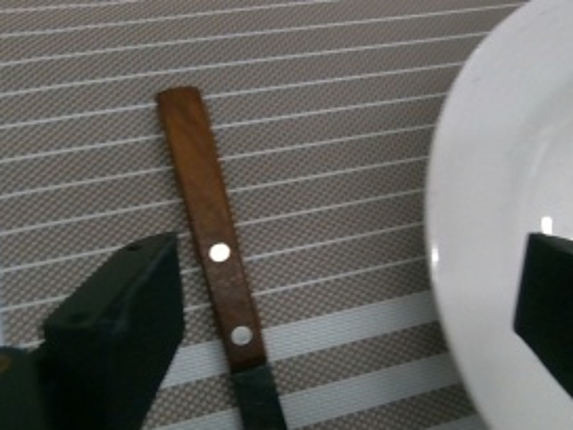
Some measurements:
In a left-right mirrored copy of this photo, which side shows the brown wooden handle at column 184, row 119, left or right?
right
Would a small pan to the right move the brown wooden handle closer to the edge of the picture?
yes
